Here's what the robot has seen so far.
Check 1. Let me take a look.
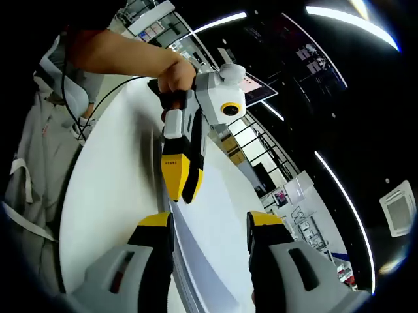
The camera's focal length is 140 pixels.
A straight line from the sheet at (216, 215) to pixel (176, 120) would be 0.176 metres long.
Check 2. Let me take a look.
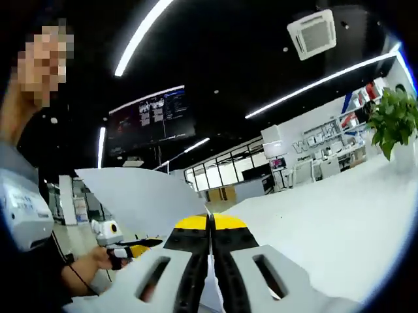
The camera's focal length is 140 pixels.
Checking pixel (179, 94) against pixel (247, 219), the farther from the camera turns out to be pixel (179, 94).
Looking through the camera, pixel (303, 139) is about 4.197 metres away.
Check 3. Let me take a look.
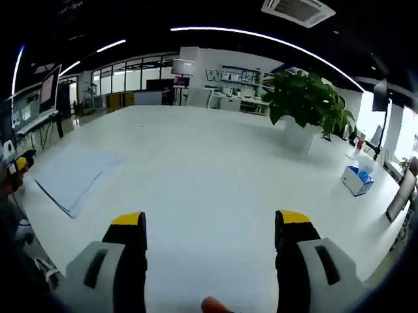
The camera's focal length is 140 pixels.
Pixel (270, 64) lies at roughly 4.073 metres from the camera.
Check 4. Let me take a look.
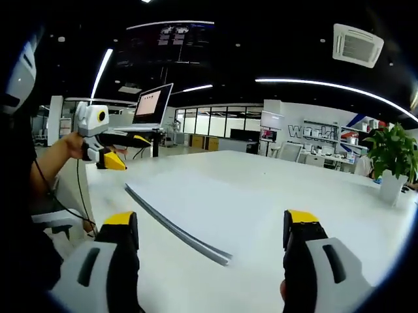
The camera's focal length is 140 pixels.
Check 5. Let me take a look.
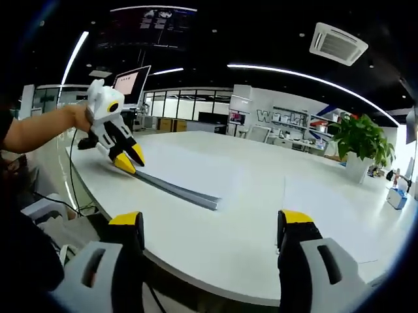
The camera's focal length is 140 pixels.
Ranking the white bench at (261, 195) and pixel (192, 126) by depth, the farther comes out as pixel (192, 126).
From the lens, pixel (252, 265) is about 0.098 metres away.
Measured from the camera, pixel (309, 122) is 3.970 metres away.
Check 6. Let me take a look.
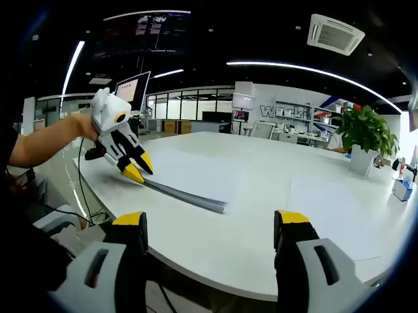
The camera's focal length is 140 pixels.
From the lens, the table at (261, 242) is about 0.139 metres away.
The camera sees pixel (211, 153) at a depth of 0.543 metres.
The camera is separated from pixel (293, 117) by 4.260 metres.
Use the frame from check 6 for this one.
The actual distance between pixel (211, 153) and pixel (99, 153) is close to 0.449 metres.
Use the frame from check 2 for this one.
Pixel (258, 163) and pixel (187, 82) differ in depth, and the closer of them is pixel (187, 82).
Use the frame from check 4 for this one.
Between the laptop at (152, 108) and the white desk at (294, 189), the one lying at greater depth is the laptop.
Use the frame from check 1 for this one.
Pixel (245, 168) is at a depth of 5.053 metres.
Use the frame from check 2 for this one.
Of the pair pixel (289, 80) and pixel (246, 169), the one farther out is pixel (246, 169).
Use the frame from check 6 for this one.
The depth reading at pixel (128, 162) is 0.235 metres.
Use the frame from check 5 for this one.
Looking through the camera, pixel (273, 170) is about 0.414 metres away.
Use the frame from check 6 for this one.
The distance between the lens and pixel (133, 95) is 0.621 metres.
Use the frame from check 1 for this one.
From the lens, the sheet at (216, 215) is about 0.227 metres away.
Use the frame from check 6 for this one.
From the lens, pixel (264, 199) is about 0.240 metres away.
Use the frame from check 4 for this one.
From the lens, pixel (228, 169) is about 0.603 metres away.
